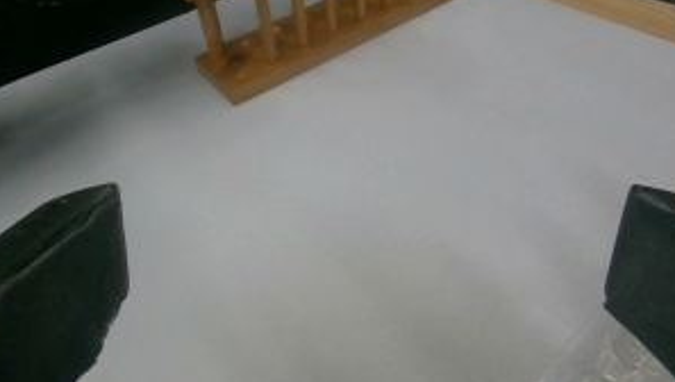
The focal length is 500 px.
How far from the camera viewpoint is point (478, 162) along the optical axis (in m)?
0.32

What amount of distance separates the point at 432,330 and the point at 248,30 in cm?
33.3

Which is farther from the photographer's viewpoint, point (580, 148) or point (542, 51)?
point (542, 51)

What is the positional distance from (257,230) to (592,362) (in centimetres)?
18.1

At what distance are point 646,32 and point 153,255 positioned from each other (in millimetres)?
439

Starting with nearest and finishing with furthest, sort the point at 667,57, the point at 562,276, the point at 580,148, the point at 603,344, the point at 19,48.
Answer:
the point at 603,344, the point at 562,276, the point at 580,148, the point at 667,57, the point at 19,48

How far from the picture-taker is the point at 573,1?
48.0cm

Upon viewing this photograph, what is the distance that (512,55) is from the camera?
0.39 metres

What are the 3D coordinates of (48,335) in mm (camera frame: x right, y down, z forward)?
(-38, 19, 64)

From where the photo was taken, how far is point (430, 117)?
351 millimetres

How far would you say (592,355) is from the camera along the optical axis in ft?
0.75

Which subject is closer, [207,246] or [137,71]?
[207,246]

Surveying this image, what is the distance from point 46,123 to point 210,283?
0.23 m

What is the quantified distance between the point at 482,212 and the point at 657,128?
13.7 centimetres

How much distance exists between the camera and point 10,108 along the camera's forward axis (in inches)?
15.85

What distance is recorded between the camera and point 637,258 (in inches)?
3.26

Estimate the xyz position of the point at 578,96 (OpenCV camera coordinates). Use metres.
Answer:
(0.169, -0.067, 0.352)

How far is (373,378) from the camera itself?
0.23m

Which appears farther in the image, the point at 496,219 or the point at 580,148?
the point at 580,148

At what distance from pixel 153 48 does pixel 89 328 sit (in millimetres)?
427

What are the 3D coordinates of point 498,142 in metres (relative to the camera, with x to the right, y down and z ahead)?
(0.105, -0.032, 0.327)

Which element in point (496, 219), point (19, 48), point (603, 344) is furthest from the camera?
point (19, 48)

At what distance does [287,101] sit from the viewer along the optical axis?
377mm
